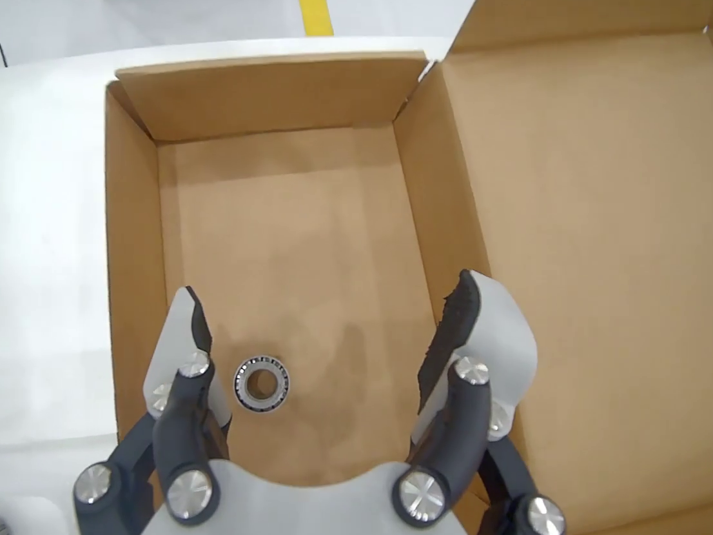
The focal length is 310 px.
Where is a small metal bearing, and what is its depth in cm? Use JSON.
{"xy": [262, 363], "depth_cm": 20.6}
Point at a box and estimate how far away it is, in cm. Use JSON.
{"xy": [569, 157], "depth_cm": 18.0}
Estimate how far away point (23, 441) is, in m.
0.201
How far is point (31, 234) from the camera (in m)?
0.226
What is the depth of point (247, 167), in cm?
24.3
